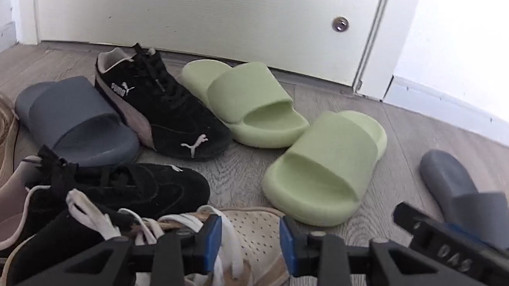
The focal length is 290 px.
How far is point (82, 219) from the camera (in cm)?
14.0
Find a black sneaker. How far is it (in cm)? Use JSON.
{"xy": [169, 120], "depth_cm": 33.1}
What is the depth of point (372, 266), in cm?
8.1
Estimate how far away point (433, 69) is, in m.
0.513
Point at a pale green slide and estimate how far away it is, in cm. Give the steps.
Pixel: (318, 182)
Endpoints: (300, 138), (361, 198)
Size in pixels = sqrt((361 - 300)^2 + (198 - 138)^2) = 86 px
Physical size ≈ 9.8 cm
Distance = focal length * physical size / size in pixels = 290 * 9.8 / 86 = 33.0 cm
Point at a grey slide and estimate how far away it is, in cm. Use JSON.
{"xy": [481, 213], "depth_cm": 27.0}
